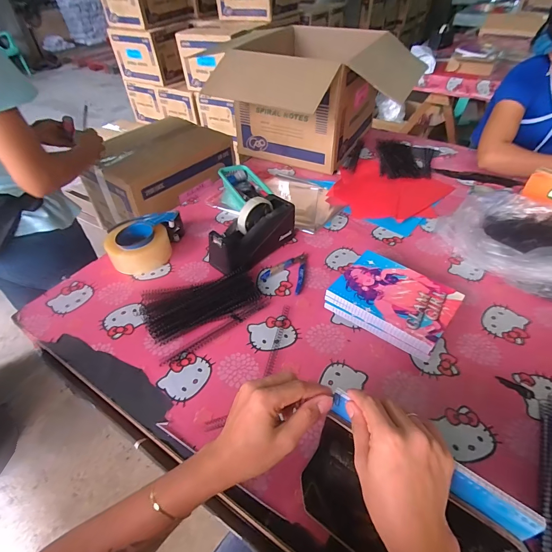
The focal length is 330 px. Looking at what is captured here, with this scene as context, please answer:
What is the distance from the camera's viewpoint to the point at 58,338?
60.4 centimetres

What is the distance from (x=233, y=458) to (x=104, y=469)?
125.4 centimetres

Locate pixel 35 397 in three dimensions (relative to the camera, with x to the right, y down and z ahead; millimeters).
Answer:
(-1046, 528, 1452)

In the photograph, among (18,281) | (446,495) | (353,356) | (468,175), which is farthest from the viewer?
(468,175)

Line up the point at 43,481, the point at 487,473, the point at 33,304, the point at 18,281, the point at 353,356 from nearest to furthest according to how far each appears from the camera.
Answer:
1. the point at 487,473
2. the point at 353,356
3. the point at 33,304
4. the point at 18,281
5. the point at 43,481

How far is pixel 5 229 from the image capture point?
0.760 metres

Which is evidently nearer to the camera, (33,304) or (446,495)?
(446,495)

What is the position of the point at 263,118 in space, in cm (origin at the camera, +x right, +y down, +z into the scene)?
(-3.8, -47.8, 101.3)

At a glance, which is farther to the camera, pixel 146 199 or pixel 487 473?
pixel 146 199

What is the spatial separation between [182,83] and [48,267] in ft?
6.693

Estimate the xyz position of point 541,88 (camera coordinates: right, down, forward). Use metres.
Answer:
(0.816, -0.576, 1.026)

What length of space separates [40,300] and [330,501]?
65.0 centimetres

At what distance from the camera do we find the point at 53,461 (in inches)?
51.01

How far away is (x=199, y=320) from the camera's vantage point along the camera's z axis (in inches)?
24.17

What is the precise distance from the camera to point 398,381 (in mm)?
533

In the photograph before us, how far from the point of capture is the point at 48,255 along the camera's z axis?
33.33 inches

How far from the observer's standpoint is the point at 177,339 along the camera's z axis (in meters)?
0.588

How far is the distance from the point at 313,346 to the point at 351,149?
79.2 centimetres

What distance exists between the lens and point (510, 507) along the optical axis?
0.946ft

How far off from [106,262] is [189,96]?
2069mm

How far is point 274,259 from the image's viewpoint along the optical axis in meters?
0.755

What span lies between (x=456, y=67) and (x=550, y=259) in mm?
1765

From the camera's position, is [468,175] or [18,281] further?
[468,175]
